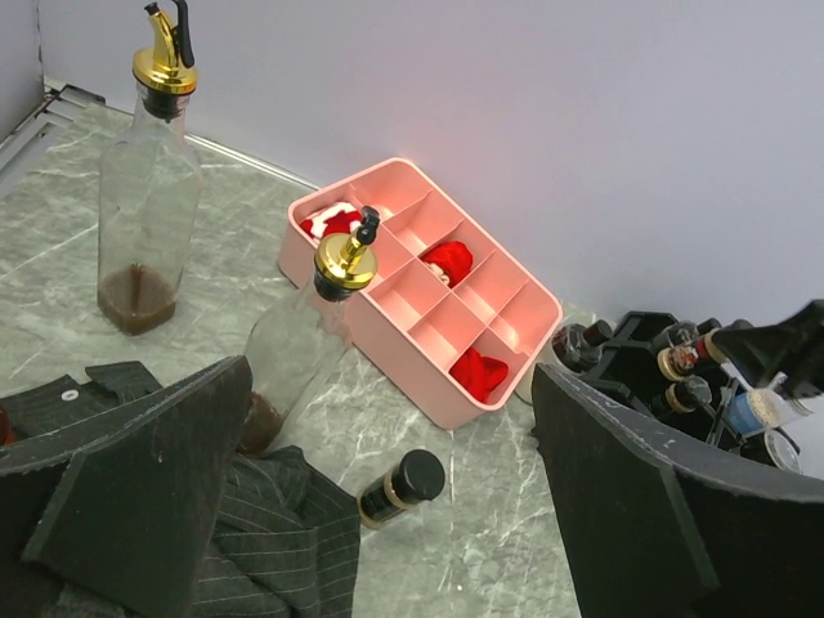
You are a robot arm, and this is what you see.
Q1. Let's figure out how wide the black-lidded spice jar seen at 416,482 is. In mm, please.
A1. About 37 mm

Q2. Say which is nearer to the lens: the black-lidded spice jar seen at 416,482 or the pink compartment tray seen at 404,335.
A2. The black-lidded spice jar

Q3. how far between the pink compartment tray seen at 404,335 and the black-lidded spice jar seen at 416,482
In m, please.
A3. About 0.157 m

